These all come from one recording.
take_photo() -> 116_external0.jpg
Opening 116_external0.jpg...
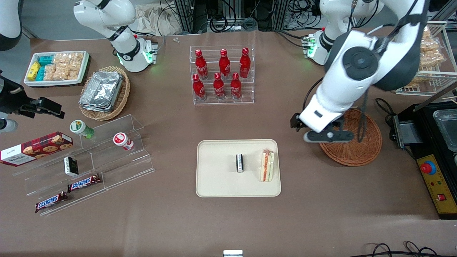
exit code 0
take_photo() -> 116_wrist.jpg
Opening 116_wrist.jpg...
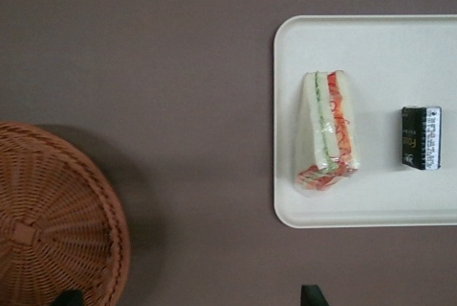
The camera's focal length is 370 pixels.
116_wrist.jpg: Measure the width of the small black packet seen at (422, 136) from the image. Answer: 0.045 meters
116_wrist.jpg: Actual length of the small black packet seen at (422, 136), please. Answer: 0.073 meters
